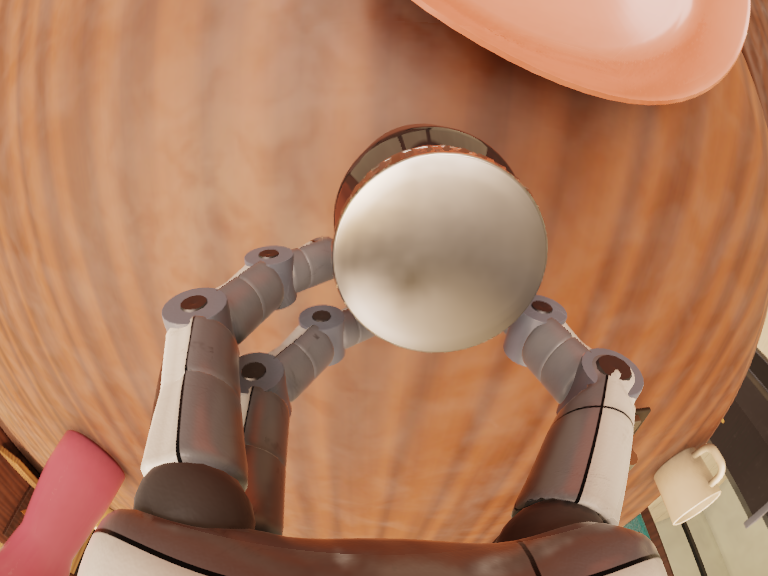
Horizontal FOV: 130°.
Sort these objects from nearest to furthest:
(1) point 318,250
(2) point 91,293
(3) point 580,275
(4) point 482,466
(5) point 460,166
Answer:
(5) point 460,166, (1) point 318,250, (3) point 580,275, (2) point 91,293, (4) point 482,466

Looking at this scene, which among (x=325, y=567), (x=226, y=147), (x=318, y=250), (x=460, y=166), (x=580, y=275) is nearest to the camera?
(x=325, y=567)

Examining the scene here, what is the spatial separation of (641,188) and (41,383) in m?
0.67

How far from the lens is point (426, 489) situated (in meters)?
0.30

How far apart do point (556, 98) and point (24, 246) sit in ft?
1.41

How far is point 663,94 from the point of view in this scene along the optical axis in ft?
0.30

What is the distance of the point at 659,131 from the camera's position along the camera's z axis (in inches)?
5.41

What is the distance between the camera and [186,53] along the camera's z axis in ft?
0.43

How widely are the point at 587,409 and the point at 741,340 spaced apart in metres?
0.36

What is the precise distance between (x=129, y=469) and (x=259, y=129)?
52.0 cm

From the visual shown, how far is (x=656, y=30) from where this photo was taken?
0.319 feet

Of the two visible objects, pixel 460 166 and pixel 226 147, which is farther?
pixel 226 147

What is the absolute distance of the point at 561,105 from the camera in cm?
14.0

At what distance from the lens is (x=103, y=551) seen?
19 millimetres

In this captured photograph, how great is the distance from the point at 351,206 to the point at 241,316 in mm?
39

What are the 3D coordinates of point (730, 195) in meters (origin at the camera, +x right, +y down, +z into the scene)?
(0.251, -0.067, 0.147)

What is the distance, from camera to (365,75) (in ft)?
0.46

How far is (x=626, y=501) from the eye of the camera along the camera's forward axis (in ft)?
1.18

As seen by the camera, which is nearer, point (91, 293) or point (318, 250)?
point (318, 250)

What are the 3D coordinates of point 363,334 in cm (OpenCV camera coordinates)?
(-0.7, 1.7, 12.2)

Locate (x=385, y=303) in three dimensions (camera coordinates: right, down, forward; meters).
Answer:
(0.000, 0.004, 0.094)

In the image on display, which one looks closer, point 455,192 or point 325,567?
point 325,567

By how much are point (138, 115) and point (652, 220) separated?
319 mm
